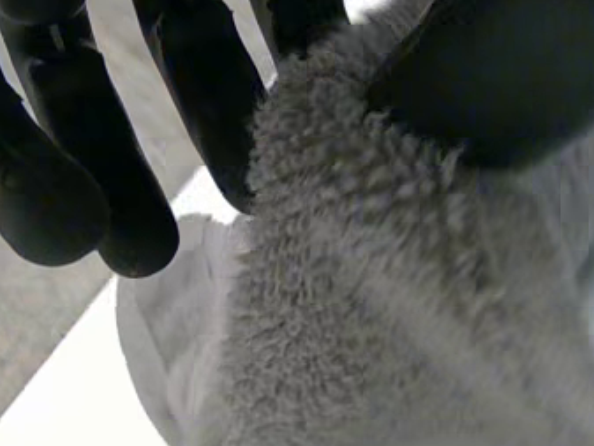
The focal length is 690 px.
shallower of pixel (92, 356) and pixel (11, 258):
Pixel (92, 356).
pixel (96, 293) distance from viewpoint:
61.9 centimetres.
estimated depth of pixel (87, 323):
57.4 centimetres.
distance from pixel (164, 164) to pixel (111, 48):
11.3 centimetres.
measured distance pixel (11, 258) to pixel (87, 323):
8.8 centimetres.
